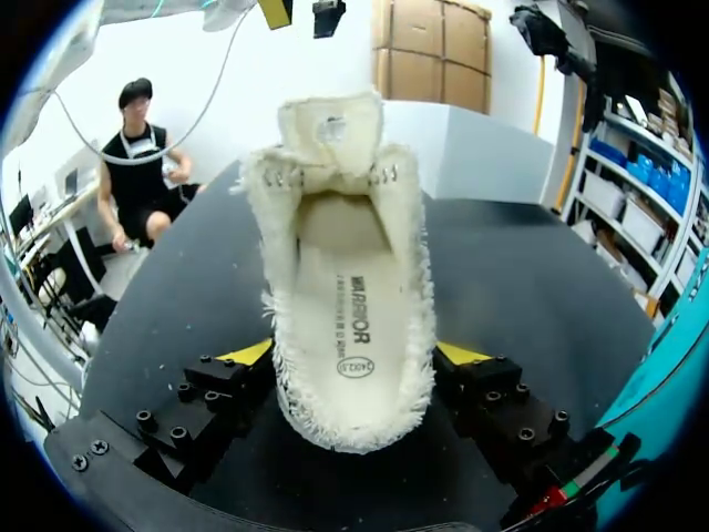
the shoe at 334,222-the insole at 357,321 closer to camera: the insole
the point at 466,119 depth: 25 centimetres
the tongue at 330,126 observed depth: 15 centimetres
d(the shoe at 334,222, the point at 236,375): 12 centimetres
